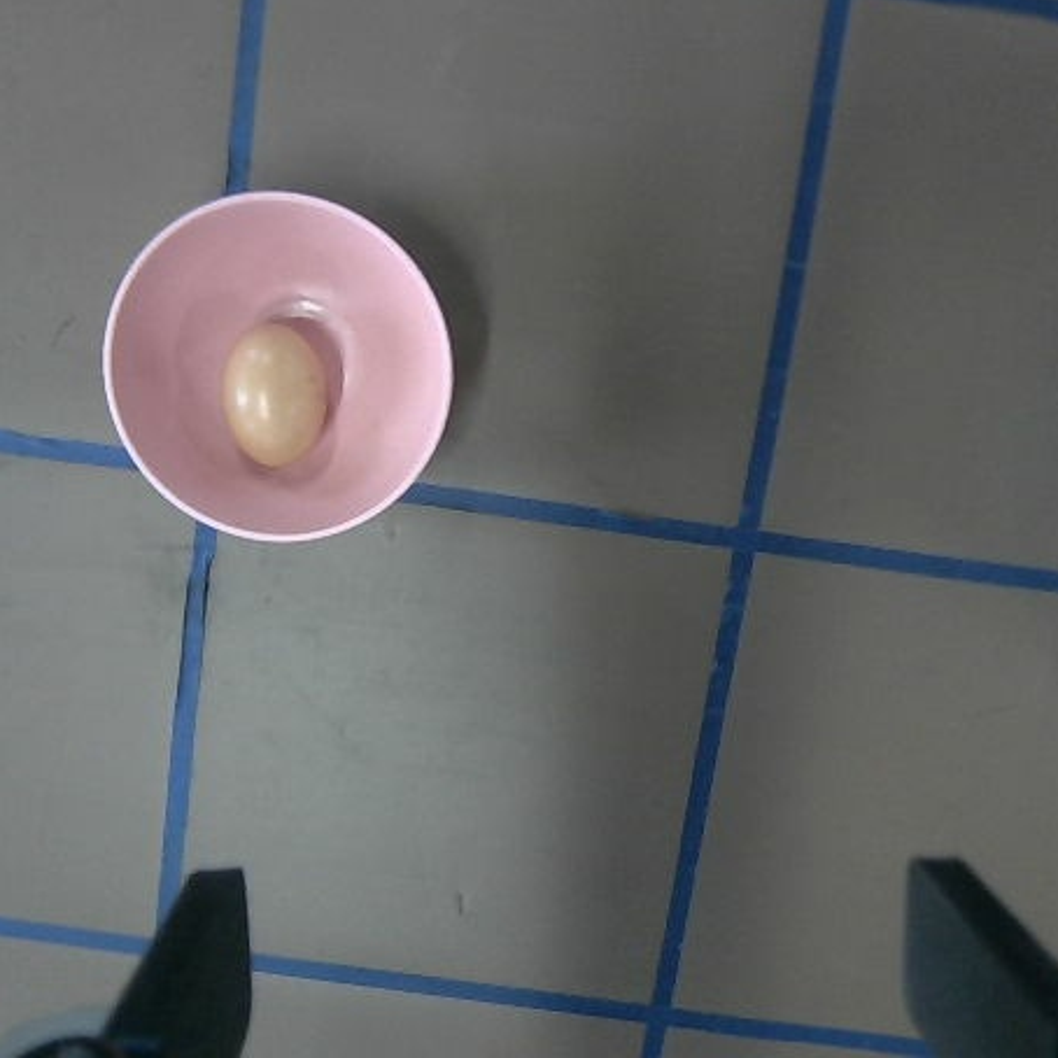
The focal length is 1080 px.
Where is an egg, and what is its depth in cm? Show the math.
Pixel: (273, 371)
Endpoints: (274, 322), (274, 467)
Size in pixels = 467 - 322 = 145 px
Physical size ~ 6.1 cm
Depth = focal length * physical size / size in pixels = 1080 * 6.1 / 145 = 45.4 cm
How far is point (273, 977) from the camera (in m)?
0.521
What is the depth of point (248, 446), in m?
0.455
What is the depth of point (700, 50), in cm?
45.0
